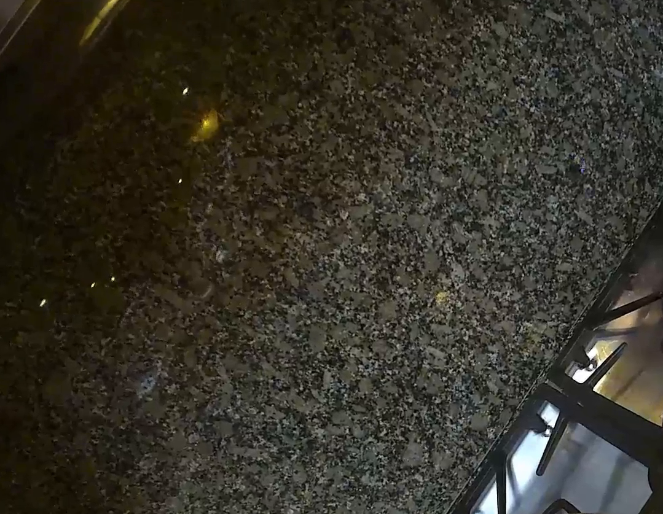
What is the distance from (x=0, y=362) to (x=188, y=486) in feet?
0.693

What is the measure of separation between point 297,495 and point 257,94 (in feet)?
1.326

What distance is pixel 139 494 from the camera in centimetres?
61.1

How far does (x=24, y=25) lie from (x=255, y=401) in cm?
39.0

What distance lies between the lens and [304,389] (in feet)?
2.063

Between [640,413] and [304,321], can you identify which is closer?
[640,413]

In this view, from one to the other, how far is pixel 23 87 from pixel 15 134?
43 millimetres

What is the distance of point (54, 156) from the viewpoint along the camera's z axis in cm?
59.5

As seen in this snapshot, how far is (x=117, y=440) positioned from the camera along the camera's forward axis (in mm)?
608

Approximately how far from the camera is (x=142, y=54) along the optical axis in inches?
23.69

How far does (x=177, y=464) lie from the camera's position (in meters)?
0.616

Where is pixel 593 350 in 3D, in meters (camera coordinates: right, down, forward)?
(0.255, 0.086, 0.559)

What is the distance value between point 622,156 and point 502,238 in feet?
0.588

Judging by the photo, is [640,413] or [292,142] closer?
[640,413]

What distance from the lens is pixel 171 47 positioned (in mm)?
604

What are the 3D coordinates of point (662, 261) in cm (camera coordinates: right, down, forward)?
(31.8, -0.7, 54.2)

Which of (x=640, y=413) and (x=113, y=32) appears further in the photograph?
(x=113, y=32)

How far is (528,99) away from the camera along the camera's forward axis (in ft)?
2.129

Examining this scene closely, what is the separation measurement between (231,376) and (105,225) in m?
0.181

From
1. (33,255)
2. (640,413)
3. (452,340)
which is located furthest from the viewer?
(452,340)

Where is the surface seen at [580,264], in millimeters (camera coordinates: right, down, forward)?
(280, -1, 663)

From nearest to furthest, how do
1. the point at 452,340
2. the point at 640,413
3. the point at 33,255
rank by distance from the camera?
the point at 640,413 → the point at 33,255 → the point at 452,340

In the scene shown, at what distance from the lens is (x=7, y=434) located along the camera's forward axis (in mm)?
595
